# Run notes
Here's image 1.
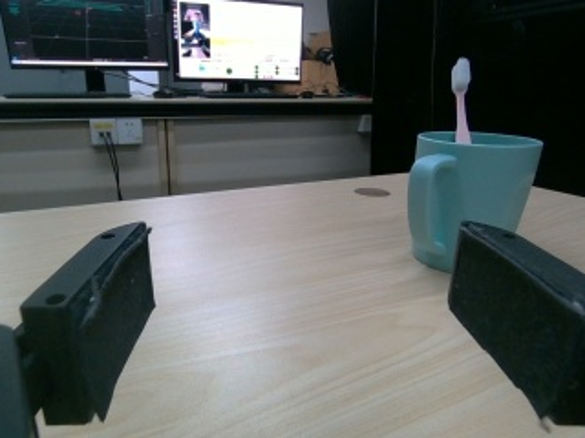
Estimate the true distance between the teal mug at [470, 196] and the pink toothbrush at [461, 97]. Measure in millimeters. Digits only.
117
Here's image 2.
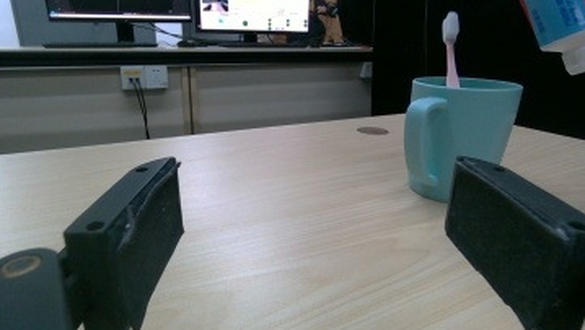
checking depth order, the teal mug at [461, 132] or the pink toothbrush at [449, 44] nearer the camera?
teal mug
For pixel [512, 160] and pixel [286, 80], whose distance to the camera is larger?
pixel [286, 80]
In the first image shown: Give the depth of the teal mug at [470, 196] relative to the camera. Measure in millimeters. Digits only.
290
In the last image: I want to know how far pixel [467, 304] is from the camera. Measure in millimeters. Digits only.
196
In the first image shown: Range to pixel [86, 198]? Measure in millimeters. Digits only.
1307
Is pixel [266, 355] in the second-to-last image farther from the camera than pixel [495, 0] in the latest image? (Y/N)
N
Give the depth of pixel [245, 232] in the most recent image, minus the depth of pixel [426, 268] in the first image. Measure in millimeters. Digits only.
-63
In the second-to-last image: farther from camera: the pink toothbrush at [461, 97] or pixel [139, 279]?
pink toothbrush at [461, 97]
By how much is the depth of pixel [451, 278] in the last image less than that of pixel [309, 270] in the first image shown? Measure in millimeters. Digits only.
95
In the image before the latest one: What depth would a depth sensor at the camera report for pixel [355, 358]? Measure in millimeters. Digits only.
213
